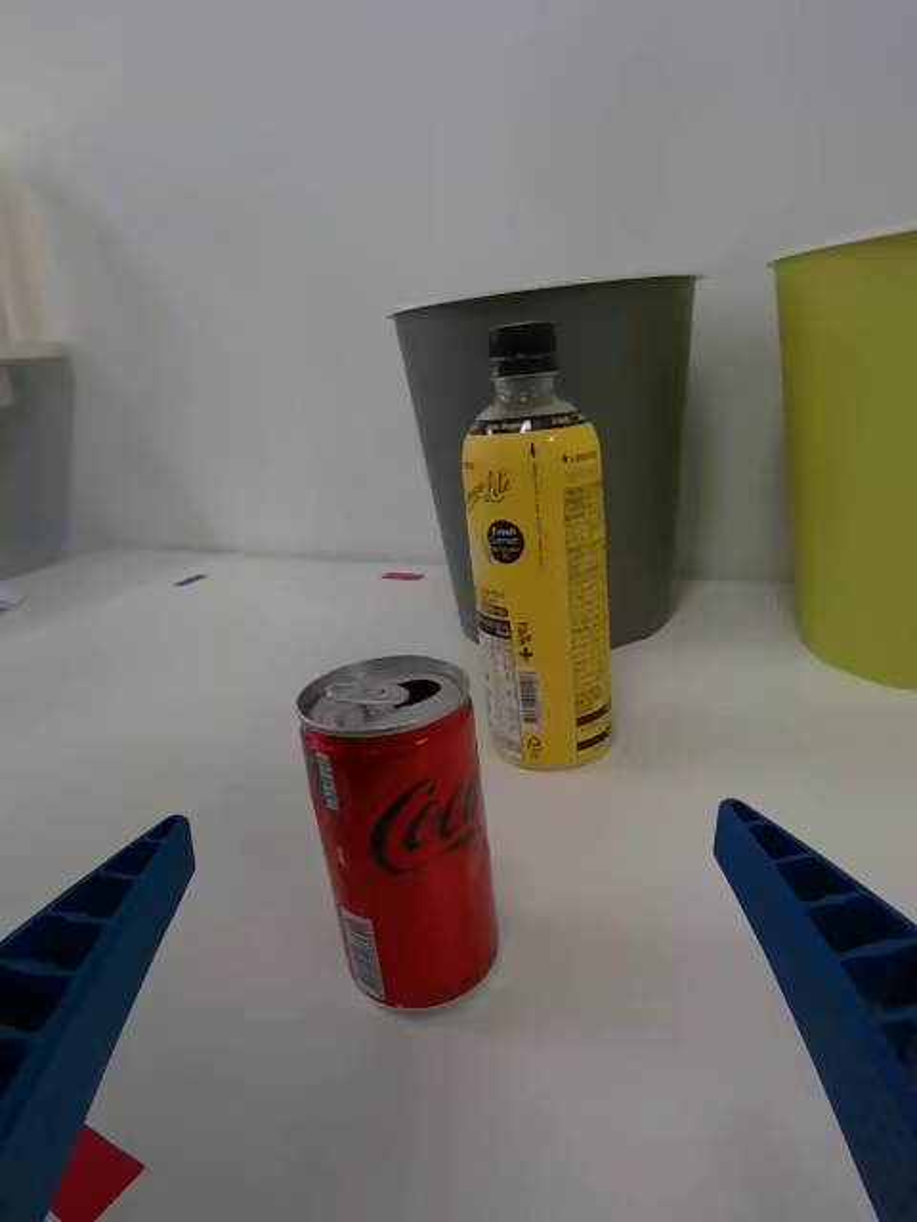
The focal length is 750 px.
The vector from the short red Coca-Cola can @ column 402, row 831 to the yellow black-capped bottle @ column 537, row 554 has a length of 154 millimetres.
The longest side of the short red Coca-Cola can is approximately 113 millimetres.
In reality, the short red Coca-Cola can is 50 millimetres wide.
